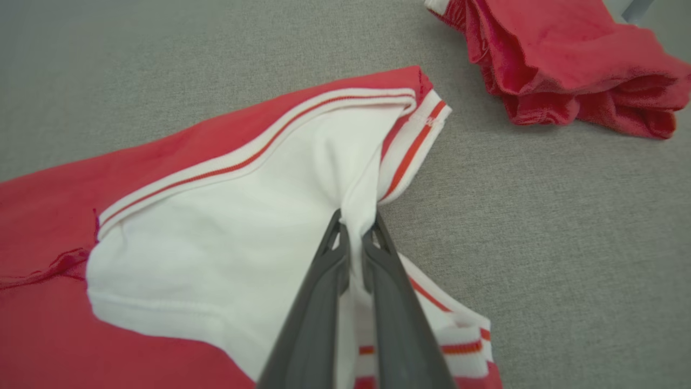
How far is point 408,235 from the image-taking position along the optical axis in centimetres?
15.9

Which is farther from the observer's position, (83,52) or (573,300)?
(83,52)

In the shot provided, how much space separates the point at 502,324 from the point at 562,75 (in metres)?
0.14

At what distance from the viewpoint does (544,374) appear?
5.17 inches

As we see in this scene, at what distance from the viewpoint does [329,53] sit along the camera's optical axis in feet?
0.72

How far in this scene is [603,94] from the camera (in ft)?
0.51

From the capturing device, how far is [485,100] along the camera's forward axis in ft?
0.63

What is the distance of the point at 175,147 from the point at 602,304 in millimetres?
284

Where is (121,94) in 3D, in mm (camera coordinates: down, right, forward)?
(-82, -186, 216)

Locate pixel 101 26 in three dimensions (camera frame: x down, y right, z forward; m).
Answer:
(-0.177, -0.258, 0.267)

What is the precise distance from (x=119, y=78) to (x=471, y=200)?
0.985ft

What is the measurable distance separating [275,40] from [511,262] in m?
0.25

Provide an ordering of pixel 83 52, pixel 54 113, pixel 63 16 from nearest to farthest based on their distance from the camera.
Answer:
pixel 54 113, pixel 83 52, pixel 63 16

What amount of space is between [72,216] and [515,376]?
29.9cm

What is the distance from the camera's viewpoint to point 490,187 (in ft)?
0.55

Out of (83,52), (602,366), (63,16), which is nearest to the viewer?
(602,366)

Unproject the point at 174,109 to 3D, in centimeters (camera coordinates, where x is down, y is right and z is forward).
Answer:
(-6.4, -13.2, 20.4)

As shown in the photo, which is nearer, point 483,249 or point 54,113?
point 483,249

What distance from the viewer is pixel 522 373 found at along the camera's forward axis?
5.23 inches

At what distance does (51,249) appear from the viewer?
0.17 meters

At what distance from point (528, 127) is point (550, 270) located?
9.6cm

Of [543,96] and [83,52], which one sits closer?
[543,96]

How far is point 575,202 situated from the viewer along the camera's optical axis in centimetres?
16.2
